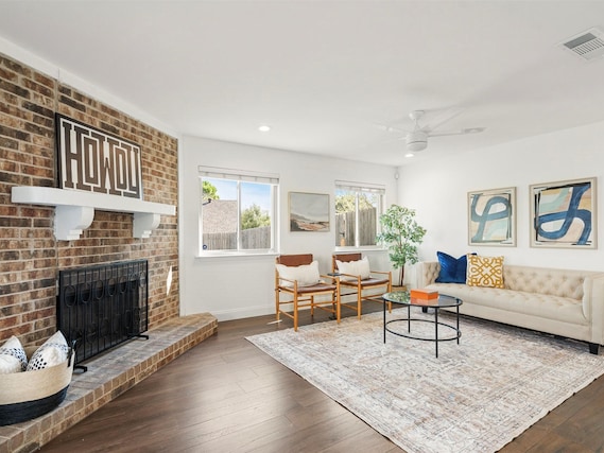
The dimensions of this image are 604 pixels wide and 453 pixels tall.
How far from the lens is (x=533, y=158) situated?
14.4ft

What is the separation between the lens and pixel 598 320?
3163 mm

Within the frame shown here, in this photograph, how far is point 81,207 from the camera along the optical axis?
2253mm

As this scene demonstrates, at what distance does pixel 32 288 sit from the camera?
2.19 meters

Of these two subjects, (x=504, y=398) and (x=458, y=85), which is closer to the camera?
(x=504, y=398)

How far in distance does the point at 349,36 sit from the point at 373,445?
245 centimetres

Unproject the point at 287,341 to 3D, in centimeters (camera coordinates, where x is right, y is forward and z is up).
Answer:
(-17, 358, -126)

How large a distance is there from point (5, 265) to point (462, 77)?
3573mm

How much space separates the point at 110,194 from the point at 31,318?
1.14 metres

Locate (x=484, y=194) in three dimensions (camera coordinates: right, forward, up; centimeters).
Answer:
(266, 491, 47)

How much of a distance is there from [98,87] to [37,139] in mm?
770

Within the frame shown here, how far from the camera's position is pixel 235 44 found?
213 cm

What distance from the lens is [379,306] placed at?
17.4ft

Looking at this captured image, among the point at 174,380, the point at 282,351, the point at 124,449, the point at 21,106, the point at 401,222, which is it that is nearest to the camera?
the point at 124,449

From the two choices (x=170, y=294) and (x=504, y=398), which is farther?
(x=170, y=294)

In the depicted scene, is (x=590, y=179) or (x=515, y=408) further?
(x=590, y=179)

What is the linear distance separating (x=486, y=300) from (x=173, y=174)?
4108 mm

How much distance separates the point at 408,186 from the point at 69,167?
5251mm

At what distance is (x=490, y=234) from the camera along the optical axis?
15.8 ft

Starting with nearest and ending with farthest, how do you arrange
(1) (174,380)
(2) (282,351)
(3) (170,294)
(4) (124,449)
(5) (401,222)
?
(4) (124,449)
(1) (174,380)
(2) (282,351)
(3) (170,294)
(5) (401,222)

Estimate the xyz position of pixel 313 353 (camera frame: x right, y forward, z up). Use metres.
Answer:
(0.11, 3.20, -1.25)

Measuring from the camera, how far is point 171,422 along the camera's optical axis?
6.68 ft

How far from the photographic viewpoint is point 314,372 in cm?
278
